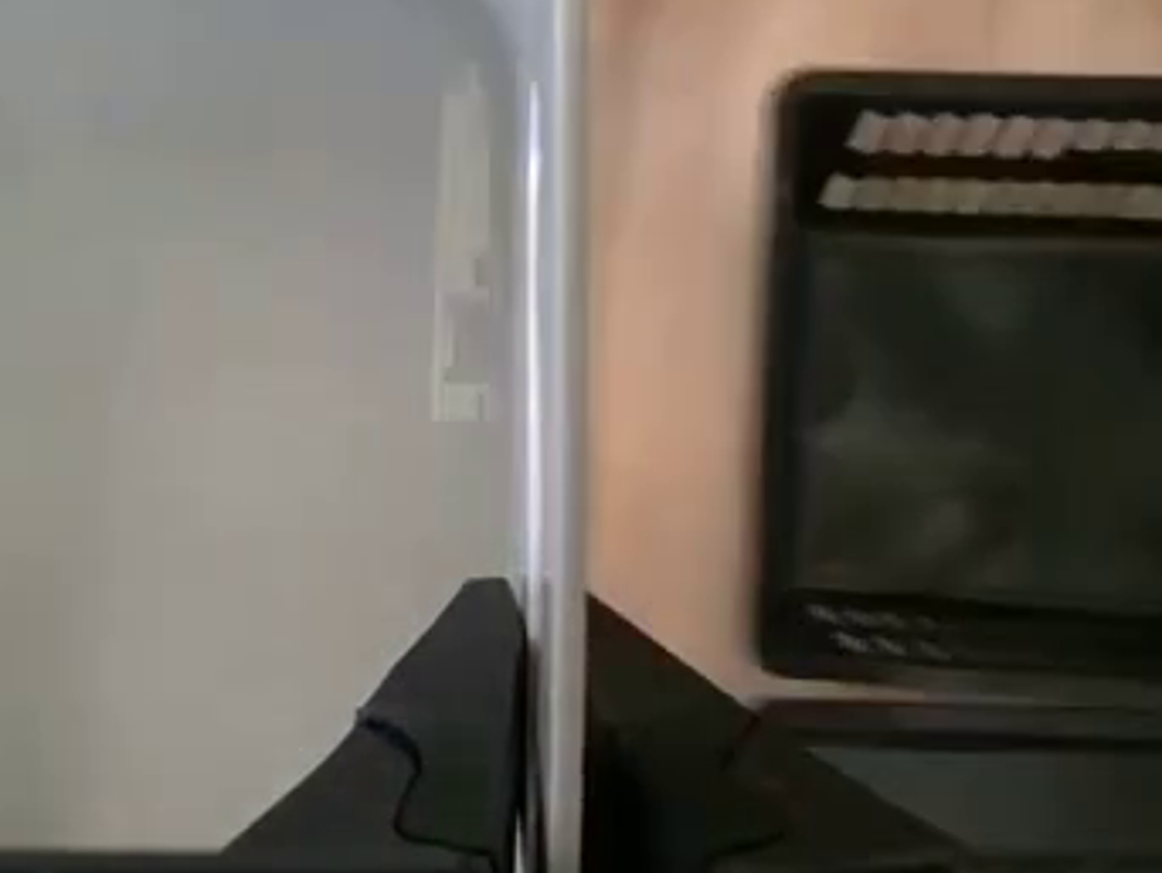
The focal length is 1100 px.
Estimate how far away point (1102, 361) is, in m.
0.245
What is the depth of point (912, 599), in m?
0.245
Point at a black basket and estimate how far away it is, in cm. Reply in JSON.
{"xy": [1139, 297], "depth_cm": 24.5}
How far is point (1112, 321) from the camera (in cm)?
24.5
